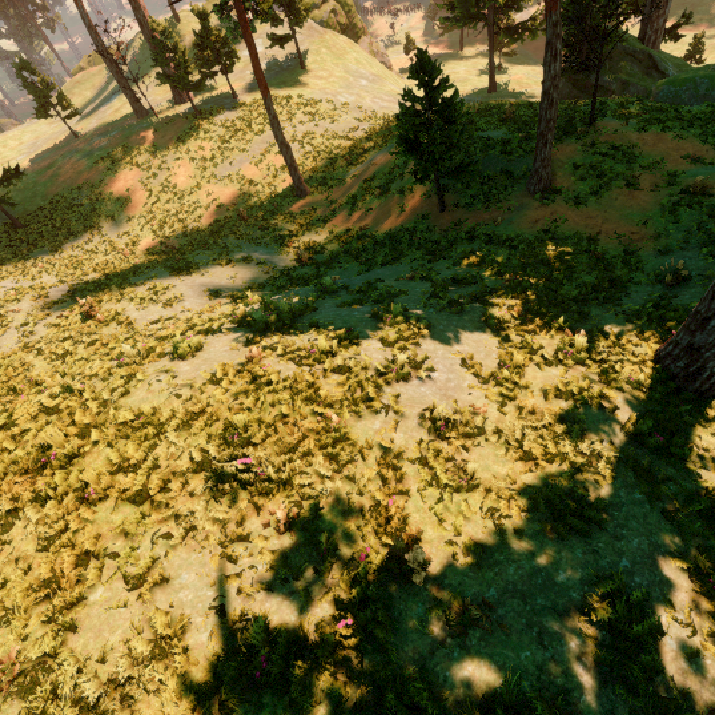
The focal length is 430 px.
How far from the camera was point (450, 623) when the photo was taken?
5141 mm

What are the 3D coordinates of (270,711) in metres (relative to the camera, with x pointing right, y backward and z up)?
(-0.90, -4.55, -3.68)

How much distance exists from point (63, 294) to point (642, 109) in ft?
92.5

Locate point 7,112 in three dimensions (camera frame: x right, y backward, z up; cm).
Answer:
(-6030, -7299, 4233)

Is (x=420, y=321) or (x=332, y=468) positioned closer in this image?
(x=332, y=468)

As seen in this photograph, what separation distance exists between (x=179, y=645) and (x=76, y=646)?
115cm

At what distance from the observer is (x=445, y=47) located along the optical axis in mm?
60424

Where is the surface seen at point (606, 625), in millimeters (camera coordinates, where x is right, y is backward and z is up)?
(2864, -4949, -3066)

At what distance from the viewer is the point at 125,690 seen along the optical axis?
4597 millimetres

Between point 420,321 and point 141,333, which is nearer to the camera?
point 420,321

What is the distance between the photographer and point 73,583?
5311mm

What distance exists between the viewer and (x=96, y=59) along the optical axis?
188ft

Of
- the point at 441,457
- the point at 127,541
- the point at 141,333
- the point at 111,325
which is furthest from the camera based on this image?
the point at 111,325

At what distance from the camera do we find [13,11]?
6329cm

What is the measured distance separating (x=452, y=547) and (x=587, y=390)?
437 centimetres

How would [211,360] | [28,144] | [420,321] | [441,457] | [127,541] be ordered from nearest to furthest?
[127,541]
[441,457]
[211,360]
[420,321]
[28,144]

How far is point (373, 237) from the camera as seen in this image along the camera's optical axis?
2041cm

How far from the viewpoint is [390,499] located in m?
6.26

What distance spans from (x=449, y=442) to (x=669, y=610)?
135 inches

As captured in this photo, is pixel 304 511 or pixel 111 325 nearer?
pixel 304 511

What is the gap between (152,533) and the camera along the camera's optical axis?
5867mm

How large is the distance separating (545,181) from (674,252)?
5463 mm

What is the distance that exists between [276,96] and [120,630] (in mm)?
37118
